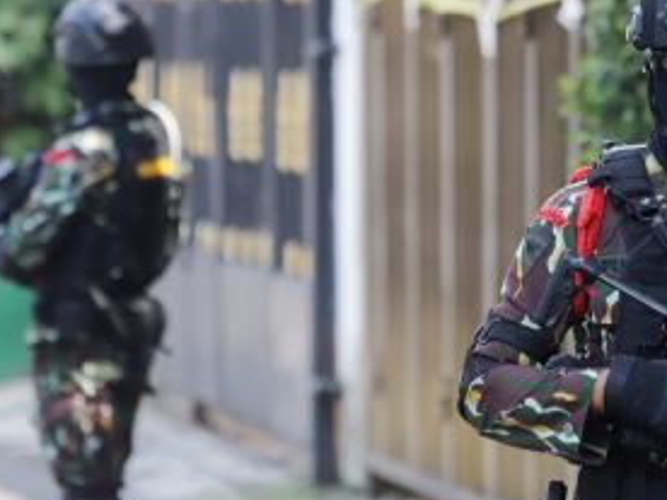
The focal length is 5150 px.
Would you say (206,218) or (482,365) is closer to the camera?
(482,365)

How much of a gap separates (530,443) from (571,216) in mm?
436

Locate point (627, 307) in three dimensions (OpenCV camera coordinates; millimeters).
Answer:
(490, 97, 8588)

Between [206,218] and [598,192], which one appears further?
[206,218]

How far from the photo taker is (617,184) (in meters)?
8.65

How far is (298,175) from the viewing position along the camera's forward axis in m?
22.1

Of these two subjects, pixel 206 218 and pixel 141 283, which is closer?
pixel 141 283

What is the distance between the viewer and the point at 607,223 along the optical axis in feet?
28.6

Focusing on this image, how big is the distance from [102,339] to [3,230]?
16.9 inches

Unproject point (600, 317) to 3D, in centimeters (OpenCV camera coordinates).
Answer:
(45, 11, 868)

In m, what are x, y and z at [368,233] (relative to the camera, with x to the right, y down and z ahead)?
(0.14, -0.07, 20.96)

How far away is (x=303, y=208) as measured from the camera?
2202 cm

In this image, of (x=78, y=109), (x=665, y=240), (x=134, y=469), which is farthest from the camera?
(x=134, y=469)

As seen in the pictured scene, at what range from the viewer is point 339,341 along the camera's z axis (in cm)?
2156

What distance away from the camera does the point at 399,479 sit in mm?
20270

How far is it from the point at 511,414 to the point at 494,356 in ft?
0.59

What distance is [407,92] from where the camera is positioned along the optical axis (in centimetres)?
2006

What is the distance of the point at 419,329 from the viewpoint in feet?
65.3

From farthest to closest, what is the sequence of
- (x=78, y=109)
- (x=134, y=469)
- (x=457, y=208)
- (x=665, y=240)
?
(x=134, y=469)
(x=457, y=208)
(x=78, y=109)
(x=665, y=240)

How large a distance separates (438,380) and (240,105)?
4.16m

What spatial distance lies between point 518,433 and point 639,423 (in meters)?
0.37

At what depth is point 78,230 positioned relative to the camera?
14.7m

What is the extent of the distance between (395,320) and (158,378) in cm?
570
